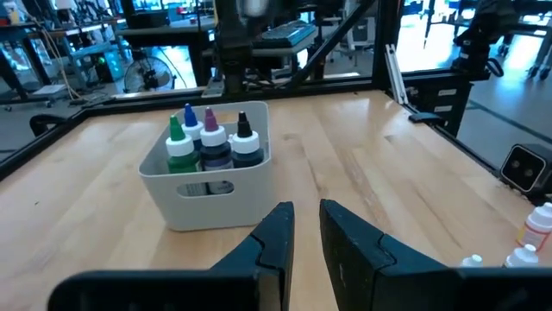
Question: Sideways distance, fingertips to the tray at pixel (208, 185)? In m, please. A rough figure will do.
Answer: 0.08 metres to the left, approximately.

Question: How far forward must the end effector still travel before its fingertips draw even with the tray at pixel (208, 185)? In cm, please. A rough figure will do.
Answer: It's 16 centimetres.

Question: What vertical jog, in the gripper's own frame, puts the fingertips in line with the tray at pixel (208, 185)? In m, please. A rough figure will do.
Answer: You'd move 0.07 metres down.

